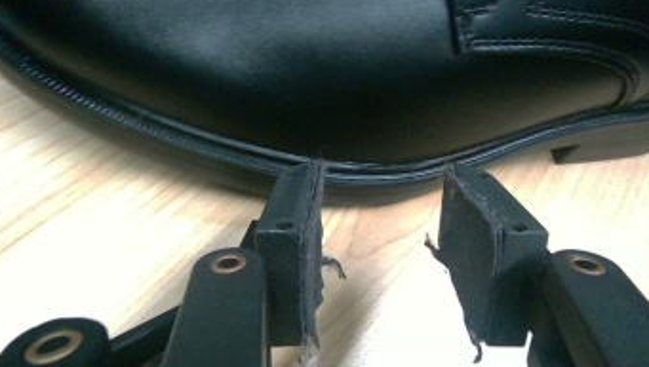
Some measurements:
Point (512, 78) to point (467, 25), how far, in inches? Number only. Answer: 0.9
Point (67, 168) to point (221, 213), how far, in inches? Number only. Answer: 2.0
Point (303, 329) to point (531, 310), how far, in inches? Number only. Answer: 1.7
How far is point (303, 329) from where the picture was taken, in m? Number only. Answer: 0.077
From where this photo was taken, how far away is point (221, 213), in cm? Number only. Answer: 13.4
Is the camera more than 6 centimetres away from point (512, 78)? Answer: Yes.
